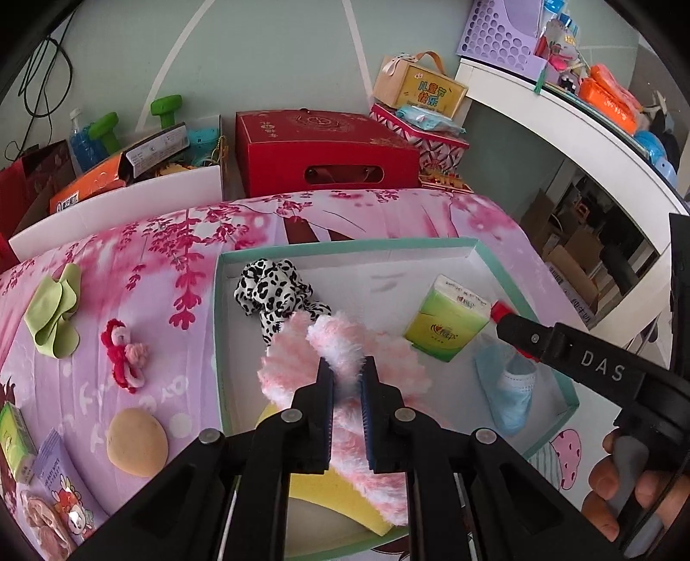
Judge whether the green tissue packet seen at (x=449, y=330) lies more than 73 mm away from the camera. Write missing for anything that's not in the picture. Yes
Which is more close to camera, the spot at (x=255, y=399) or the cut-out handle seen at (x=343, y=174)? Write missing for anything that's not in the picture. The spot at (x=255, y=399)
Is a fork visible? No
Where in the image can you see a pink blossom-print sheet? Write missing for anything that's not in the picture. (x=142, y=259)
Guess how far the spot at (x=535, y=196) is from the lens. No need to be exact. 1218 mm
